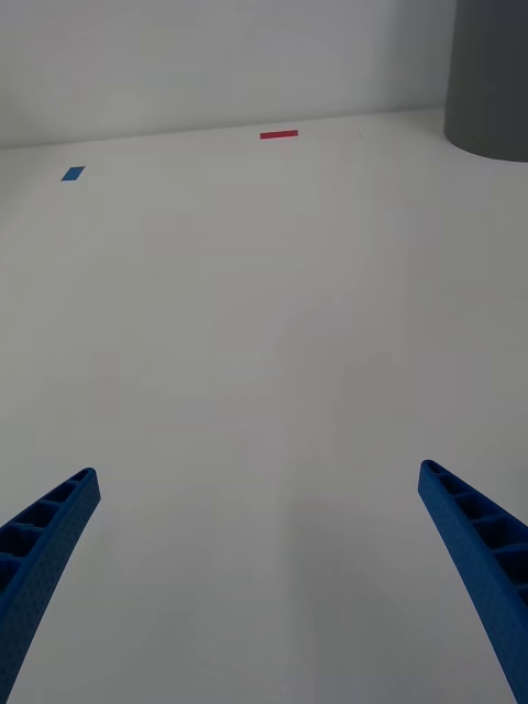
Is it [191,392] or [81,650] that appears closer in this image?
[81,650]

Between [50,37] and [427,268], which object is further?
[50,37]

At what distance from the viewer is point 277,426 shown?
0.240m

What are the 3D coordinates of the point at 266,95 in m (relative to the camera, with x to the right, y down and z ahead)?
(0.005, -0.316, 0.523)

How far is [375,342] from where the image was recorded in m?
0.274

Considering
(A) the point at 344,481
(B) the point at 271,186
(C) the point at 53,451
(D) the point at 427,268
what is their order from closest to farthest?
(A) the point at 344,481
(C) the point at 53,451
(D) the point at 427,268
(B) the point at 271,186

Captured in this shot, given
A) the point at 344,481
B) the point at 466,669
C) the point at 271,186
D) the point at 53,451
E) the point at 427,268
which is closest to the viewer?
the point at 466,669

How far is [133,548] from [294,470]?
0.280 feet

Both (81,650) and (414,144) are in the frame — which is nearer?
(81,650)

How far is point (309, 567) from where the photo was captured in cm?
18.8

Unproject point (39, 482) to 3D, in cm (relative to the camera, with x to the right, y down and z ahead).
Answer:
(-12.1, 6.9, 23.2)

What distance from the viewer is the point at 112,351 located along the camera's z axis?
0.968ft

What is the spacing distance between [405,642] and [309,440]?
0.320 feet

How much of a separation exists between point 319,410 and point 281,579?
0.296 feet

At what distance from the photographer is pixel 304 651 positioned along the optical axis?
168 mm

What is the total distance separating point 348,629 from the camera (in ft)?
0.561

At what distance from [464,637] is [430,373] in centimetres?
13.3

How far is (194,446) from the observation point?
0.237m

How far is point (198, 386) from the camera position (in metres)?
0.265

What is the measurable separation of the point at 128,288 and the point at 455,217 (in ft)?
0.909

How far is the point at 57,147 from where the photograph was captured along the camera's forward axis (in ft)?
1.875

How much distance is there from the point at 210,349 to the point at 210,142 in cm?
35.2

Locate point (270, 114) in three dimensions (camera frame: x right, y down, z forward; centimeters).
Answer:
(1.0, -30.1, 54.0)
